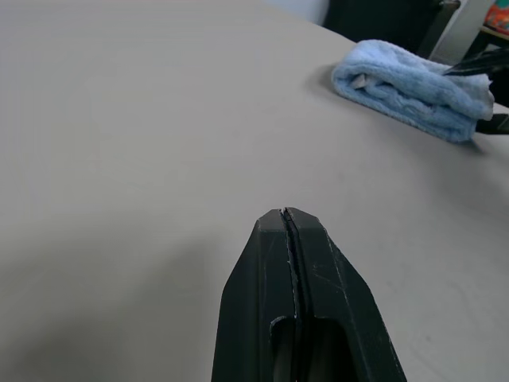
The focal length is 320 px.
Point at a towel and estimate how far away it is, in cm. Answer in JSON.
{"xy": [413, 83], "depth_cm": 32.9}
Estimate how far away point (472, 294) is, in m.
0.187
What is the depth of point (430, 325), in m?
0.163
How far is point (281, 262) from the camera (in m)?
0.068
